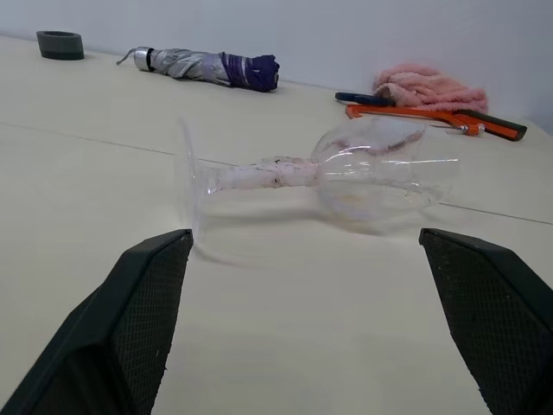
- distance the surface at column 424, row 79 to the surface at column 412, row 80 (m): 0.02
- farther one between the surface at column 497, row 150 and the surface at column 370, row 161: surface at column 497, row 150
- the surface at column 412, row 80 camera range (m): 0.55
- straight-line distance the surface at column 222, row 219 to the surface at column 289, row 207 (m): 0.05
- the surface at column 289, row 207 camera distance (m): 0.25
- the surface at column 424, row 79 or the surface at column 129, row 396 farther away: surface at column 424, row 79
